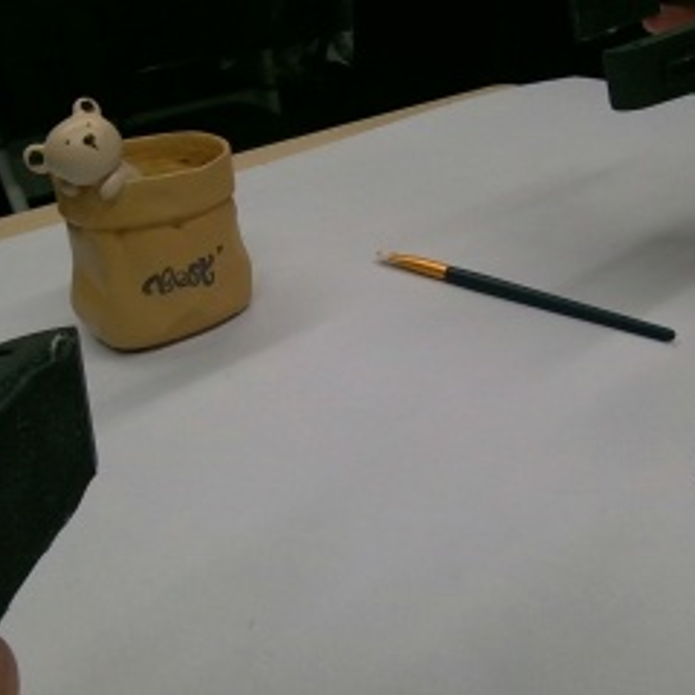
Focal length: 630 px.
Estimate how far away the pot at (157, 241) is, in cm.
26.7
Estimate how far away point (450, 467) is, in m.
0.219
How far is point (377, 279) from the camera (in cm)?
33.3
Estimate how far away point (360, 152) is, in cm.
50.3
